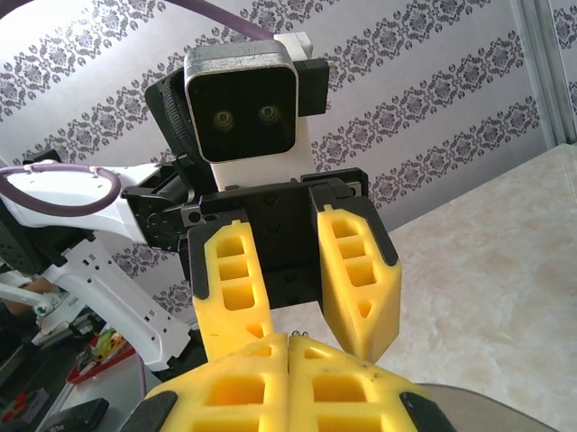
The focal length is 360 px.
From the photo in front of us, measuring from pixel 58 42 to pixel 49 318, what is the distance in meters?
1.02

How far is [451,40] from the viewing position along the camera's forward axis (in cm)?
65.9

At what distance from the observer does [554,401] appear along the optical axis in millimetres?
347

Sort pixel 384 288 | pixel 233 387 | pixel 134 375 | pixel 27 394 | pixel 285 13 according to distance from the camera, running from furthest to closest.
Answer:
pixel 27 394 > pixel 134 375 > pixel 285 13 > pixel 384 288 > pixel 233 387

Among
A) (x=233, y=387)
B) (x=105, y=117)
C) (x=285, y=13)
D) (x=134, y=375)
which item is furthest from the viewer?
(x=134, y=375)

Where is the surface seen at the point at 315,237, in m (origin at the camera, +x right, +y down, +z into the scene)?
(0.013, 0.008, 0.171)

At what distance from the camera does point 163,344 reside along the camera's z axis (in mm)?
466

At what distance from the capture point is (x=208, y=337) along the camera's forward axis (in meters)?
0.12

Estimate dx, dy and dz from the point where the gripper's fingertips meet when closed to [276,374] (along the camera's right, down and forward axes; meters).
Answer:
(-0.003, -0.005, -0.024)

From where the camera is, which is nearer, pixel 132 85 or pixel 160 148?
pixel 132 85

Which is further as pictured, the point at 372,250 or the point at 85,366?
the point at 85,366

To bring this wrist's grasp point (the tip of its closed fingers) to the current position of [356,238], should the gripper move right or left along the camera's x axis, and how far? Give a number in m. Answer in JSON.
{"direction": "right", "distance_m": 0.027}

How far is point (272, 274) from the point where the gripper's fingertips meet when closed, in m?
0.09

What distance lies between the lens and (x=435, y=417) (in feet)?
0.18

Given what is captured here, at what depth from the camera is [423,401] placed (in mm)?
60

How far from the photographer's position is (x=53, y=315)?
124.8 cm

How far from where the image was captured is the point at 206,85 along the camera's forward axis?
0.440 feet

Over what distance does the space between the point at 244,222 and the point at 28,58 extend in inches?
28.15

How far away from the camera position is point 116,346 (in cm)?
92.2

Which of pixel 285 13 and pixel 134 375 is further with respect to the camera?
pixel 134 375

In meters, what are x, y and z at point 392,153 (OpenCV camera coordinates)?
(0.217, -0.139, 0.740)

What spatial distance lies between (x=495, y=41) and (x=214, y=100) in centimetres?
73.2

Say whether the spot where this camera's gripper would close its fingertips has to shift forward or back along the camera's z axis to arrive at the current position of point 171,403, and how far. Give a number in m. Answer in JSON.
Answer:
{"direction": "back", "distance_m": 0.033}

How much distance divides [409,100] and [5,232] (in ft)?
2.23

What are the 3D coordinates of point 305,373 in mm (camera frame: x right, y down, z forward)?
(3, 31, 70)

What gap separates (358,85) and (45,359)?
3.91m

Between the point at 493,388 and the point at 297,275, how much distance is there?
33.3cm
